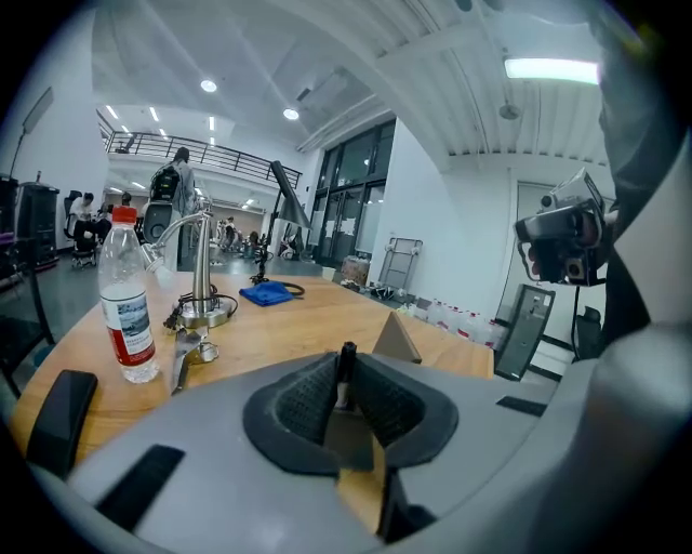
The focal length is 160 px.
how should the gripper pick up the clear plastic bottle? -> grip it gently around the middle and keep it upright so the thin plastic doesn't get crushed.
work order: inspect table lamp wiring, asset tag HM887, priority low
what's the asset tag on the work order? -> HM887
Find the distance between point (x=321, y=199) and the camera. -> 4.96 metres.
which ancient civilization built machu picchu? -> the inca
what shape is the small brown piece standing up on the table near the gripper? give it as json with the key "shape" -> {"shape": "triangle"}
Which object has the greater depth, point (x=467, y=260) or the spot @ (x=346, y=367)? -> Point (x=467, y=260).
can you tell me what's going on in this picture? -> a fisheye view from a gripper shows a wooden table with a plastic bottle, lamps and a blue cloth in a big indoor space with people in the background.
